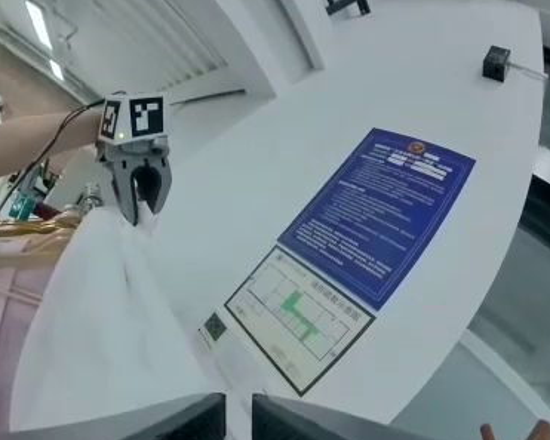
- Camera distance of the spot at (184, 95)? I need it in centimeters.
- 196.6 centimeters
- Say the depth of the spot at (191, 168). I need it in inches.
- 43.0 inches
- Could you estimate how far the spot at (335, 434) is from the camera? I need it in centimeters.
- 5.4 centimeters
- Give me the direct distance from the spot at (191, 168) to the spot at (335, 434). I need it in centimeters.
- 117.3 centimeters
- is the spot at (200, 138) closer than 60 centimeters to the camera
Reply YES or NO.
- NO
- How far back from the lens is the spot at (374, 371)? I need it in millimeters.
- 327 millimeters
